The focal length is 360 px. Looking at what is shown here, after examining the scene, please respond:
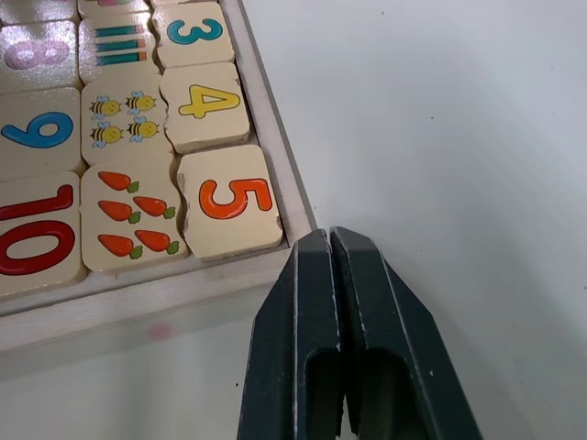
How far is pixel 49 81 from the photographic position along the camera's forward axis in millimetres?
124

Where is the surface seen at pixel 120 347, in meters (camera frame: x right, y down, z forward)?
(-0.045, 0.034, 0.092)

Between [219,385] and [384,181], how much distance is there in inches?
3.10

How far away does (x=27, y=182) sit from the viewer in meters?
0.107

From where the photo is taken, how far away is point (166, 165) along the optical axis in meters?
0.114

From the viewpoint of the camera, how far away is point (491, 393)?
0.304 feet

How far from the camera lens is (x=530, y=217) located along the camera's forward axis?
116 millimetres

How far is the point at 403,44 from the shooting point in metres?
0.149

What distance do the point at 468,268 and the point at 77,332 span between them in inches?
4.39

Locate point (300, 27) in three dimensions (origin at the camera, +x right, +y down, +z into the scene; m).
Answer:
(0.003, -0.080, 0.149)

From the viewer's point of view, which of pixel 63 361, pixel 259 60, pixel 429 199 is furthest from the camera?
pixel 259 60

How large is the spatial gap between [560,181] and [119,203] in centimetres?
14.8

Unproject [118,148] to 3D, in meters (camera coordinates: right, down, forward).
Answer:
(-0.056, -0.023, 0.115)

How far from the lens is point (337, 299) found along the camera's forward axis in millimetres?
72

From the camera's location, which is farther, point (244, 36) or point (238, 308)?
point (244, 36)

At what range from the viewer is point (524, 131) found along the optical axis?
13.3cm

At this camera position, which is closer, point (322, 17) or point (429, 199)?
point (429, 199)

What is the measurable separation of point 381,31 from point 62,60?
0.414 ft

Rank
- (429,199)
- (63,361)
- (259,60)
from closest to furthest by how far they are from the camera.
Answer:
(63,361) → (429,199) → (259,60)

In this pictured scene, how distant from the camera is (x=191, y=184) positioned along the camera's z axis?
111mm

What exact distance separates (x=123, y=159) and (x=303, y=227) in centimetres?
6.2

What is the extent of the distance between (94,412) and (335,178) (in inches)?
3.65

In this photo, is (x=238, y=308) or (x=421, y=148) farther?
(x=421, y=148)
